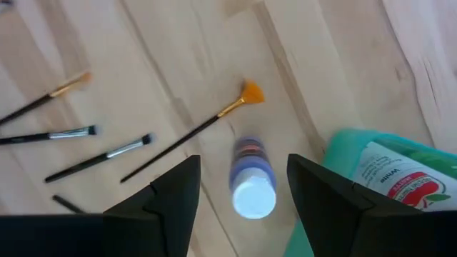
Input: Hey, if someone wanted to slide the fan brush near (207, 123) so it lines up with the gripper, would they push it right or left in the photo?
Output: Right
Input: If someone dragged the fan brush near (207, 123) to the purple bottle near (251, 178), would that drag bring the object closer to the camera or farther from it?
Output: Closer
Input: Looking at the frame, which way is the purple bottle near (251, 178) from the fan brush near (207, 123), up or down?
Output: Down
